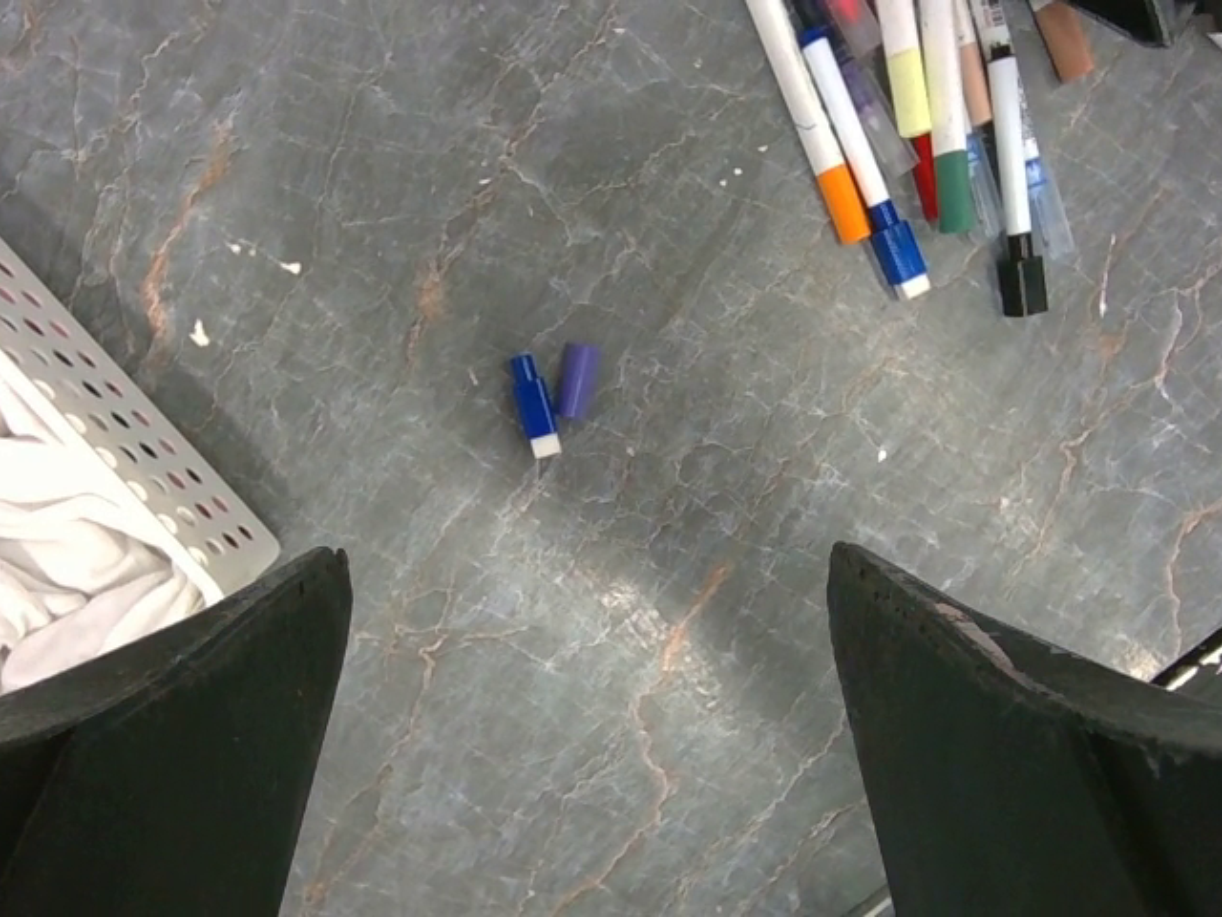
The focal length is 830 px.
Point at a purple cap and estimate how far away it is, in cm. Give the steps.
Position in the image: (577, 379)
Edges: (572, 419), (582, 345)
Apparent size = sqrt((582 - 572)^2 + (419 - 345)^2) = 75 px
True size: about 3.0 cm
Depth = focal length * true size / apparent size = 830 * 3.0 / 75 = 33.2 cm
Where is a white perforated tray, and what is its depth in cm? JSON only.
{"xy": [60, 363], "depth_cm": 29.2}
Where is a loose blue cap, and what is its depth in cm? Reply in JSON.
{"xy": [533, 402], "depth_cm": 33.2}
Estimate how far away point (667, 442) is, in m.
0.347
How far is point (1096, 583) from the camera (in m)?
0.359
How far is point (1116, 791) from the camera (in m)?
0.066
